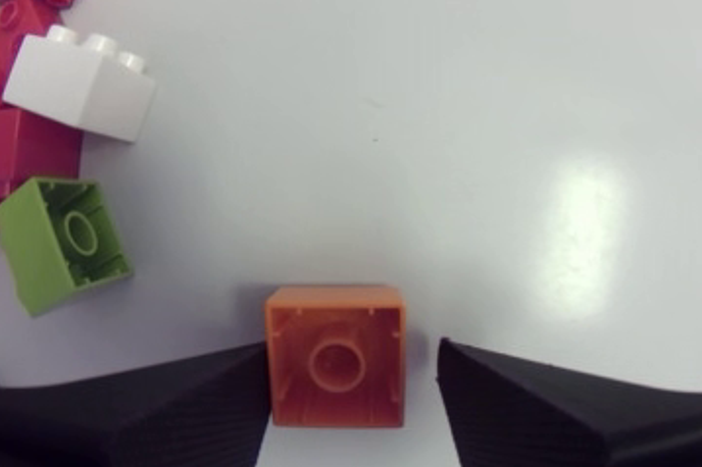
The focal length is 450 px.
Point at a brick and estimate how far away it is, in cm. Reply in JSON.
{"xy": [332, 324], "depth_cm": 11.2}
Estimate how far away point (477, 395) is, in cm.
9.2
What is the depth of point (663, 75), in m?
0.115
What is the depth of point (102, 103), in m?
0.094
